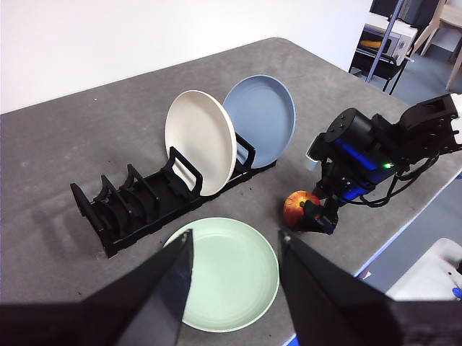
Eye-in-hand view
Query: From the tips of the fingers, how far forward along the approach axis is the plate near x=234, y=281?
(a) 891 millimeters (b) 542 millimeters (c) 201 millimeters (d) 330 millimeters
Result: d
Query: Which way, up or down in its own camera frame, should the end effector shift to point directly at the plate near x=234, y=281?
(a) down (b) up
Result: a
Query: How far sideways must you move the gripper to be aligned with the plate near x=234, y=281? No need to be exact.
Result: Left: 2 millimeters.
